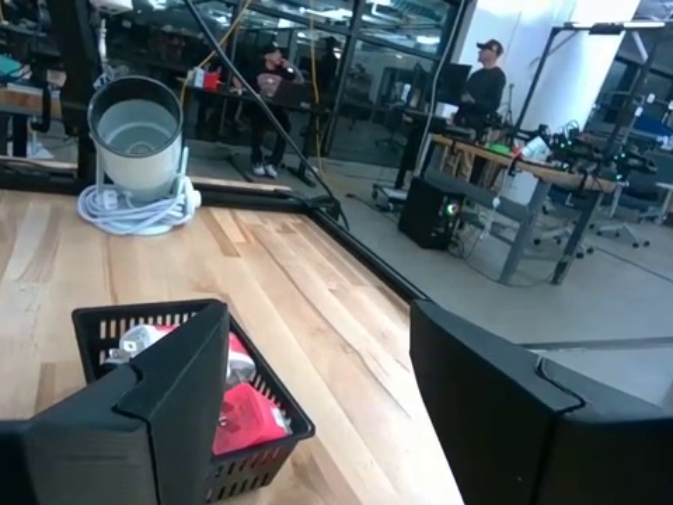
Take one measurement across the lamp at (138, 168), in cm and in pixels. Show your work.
Real size ≈ 19.9 cm
Endpoints: (138, 77), (138, 233)
Size in the image = 233 - 77 = 156 px
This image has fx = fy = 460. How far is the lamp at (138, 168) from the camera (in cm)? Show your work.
Depth = focal length · real size / size in the image = 460 · 19.9 / 156 = 58.7 cm
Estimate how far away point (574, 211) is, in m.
3.329
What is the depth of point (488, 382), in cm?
7.1
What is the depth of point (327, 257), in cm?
67.4
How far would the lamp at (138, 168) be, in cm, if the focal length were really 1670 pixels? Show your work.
Depth = focal length · real size / size in the image = 1670 · 19.9 / 156 = 213.0 cm
